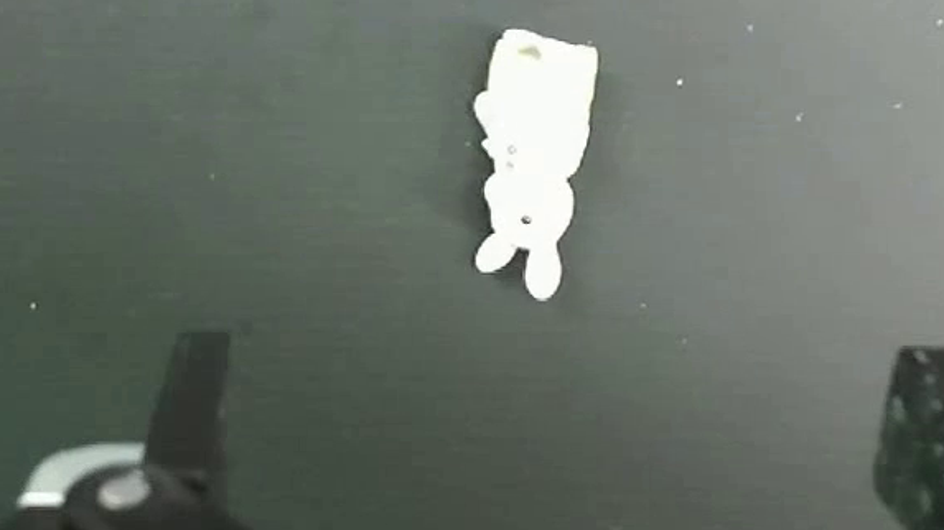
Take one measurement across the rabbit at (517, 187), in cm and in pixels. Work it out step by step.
Real size ≈ 9.4 cm
Opposite edges: (502, 269), (547, 37)
Size in pixels = √((547 - 502)² + (269 - 37)²) = 236 px
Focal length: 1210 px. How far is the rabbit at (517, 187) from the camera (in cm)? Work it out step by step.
Depth = focal length × real size / size in pixels = 1210 × 9.4 / 236 = 48.2 cm
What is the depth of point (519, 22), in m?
0.455
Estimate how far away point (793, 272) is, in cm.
46.9
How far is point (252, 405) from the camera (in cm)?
52.3
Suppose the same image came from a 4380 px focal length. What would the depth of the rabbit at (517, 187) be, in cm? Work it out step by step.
Depth = focal length × real size / size in pixels = 4380 × 9.4 / 236 = 174.5 cm
